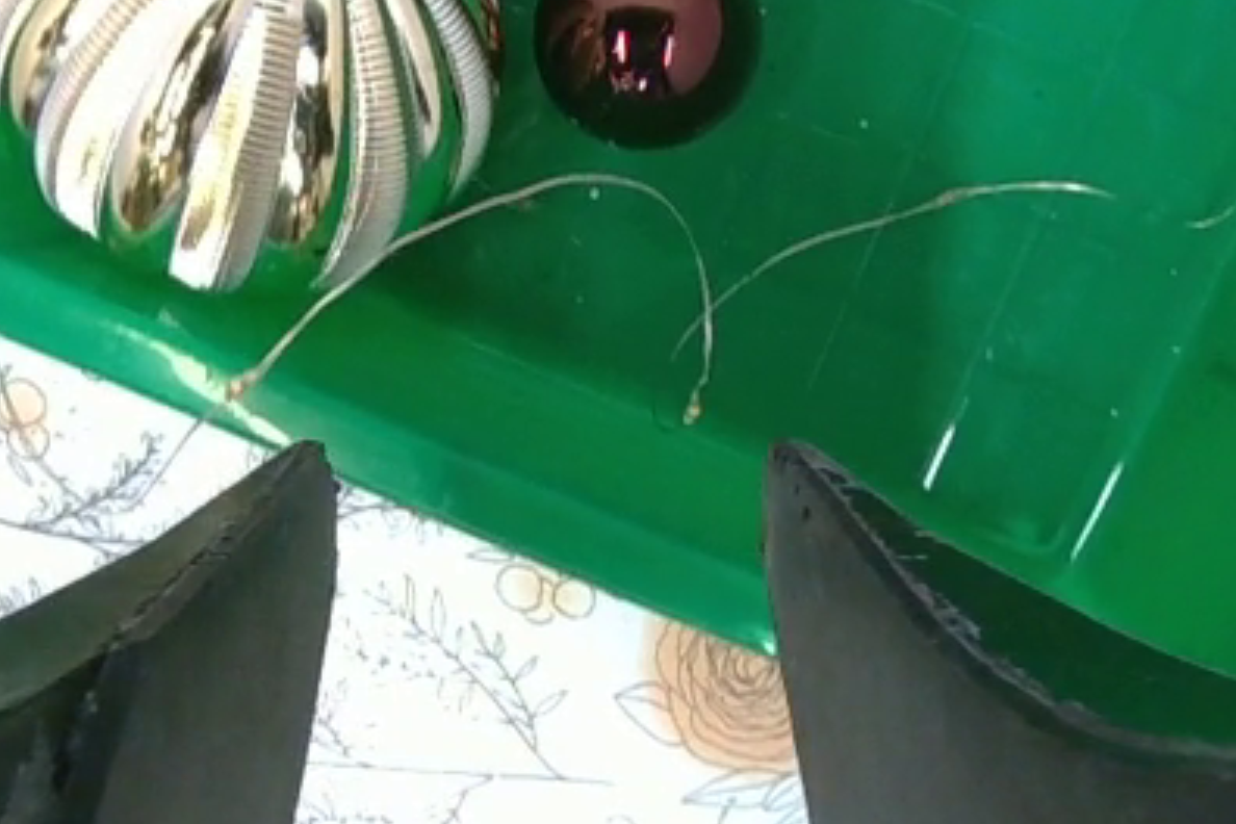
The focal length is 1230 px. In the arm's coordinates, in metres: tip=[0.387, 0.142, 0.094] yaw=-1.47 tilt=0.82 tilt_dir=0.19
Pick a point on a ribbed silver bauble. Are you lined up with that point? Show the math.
Ribbed silver bauble: at (241, 17)
Spot straight below the gripper: (569, 433)
Gap right in the picture ≈ -0.038 m
Gap up in the picture ≈ 0.058 m
Picture right, in the arm's axes = (cos(yaw), sin(yaw)) = (cos(-1.47), sin(-1.47)) = (0.101, -0.995)
Picture up, in the arm's axes = (-sin(yaw), cos(yaw)) = (0.995, 0.101)
Move = gap right * picture right + gap up * picture up = -0.038 * (0.101, -0.995) + 0.058 * (0.995, 0.101) = (0.054, 0.044) m
Goal = tip + move = (0.387, 0.142) + (0.054, 0.044) = (0.441, 0.186) m
Distance to move = sqrt(0.054^2 + 0.044^2) = 0.070 m
Lined up (within 0.02 m)? 0.070 >= 0.02, so no
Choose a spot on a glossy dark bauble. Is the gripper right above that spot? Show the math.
Glossy dark bauble: at (650, 10)
Spot straight below the gripper: (569, 433)
Gap right in the picture ≈ 0.013 m
Gap up in the picture ≈ 0.065 m
Picture right, in the arm's axes = (cos(yaw), sin(yaw)) = (cos(-1.47), sin(-1.47)) = (0.101, -0.995)
Picture up, in the arm's axes = (-sin(yaw), cos(yaw)) = (0.995, 0.101)
Move = gap right * picture right + gap up * picture up = 0.013 * (0.101, -0.995) + 0.065 * (0.995, 0.101) = (0.066, -0.006) m
Goal = tip + move = (0.387, 0.142) + (0.066, -0.006) = (0.453, 0.136) m
Distance to move = sqrt(0.066^2 + (-0.006)^2) = 0.066 m
Lined up (within 0.02 m)? 0.066 >= 0.02, so no
